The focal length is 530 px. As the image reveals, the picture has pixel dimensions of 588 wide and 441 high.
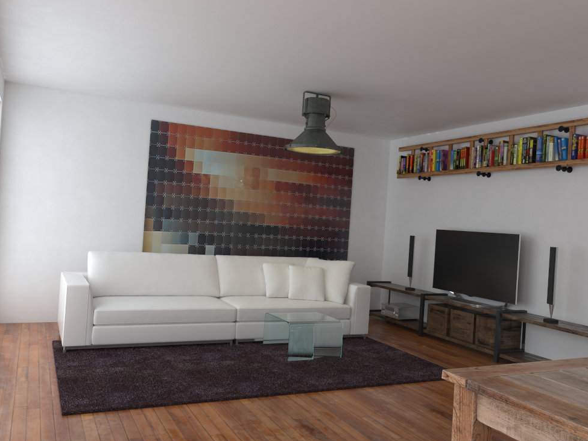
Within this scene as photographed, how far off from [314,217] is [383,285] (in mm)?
1279

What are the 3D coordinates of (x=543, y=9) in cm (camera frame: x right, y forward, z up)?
(138, 294, 116)

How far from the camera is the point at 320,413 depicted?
11.6ft

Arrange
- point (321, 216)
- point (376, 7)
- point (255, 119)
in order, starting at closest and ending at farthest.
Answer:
point (376, 7) → point (255, 119) → point (321, 216)

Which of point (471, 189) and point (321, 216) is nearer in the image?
point (471, 189)

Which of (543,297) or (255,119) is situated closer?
(543,297)

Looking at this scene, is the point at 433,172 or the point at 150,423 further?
the point at 433,172

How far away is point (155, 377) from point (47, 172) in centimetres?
289

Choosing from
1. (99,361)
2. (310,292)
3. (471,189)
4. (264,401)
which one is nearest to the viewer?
(264,401)

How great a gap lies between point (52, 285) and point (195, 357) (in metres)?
2.15

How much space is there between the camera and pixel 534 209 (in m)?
5.38

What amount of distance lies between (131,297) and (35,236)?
1.38 meters

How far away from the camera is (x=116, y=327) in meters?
4.70

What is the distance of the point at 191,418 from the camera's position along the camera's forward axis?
10.8 feet

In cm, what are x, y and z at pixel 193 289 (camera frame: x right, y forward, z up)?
(-104, 555, -72)

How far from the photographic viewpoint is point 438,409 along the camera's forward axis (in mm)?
3758

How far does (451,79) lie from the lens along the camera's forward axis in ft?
14.4

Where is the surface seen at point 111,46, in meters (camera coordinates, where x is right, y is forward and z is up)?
(-1.40, 4.12, 1.34)

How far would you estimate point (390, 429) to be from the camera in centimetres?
332

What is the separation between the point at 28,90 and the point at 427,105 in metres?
4.15

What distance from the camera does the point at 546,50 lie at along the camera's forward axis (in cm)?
357

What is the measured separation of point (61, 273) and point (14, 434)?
104 inches

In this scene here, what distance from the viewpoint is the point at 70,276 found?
5079 millimetres
